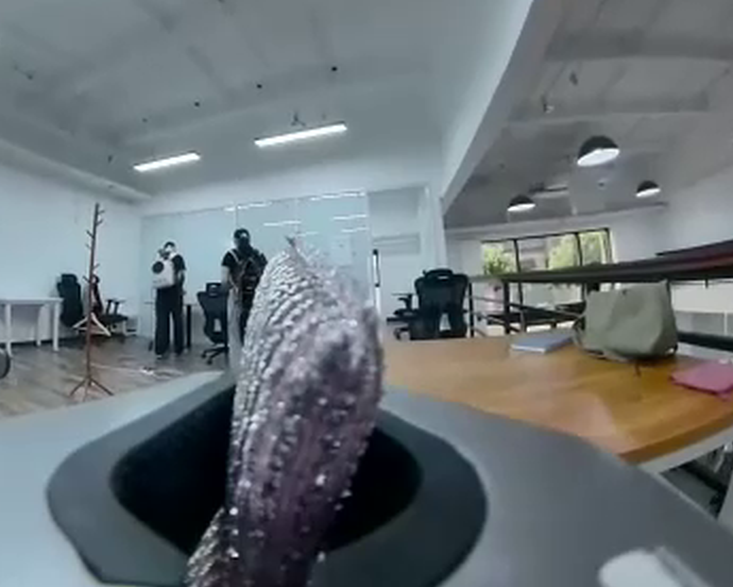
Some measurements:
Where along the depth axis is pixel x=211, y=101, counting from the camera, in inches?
Approximately 140.2 in.
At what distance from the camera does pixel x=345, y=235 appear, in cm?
Approximately 464.8 cm.
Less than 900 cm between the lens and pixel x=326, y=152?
Yes.
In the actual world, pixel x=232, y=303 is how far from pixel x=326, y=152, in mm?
Approximately 2923 mm.
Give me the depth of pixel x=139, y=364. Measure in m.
Approximately 3.278 m.
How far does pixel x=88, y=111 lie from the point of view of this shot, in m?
Approximately 2.986 m.
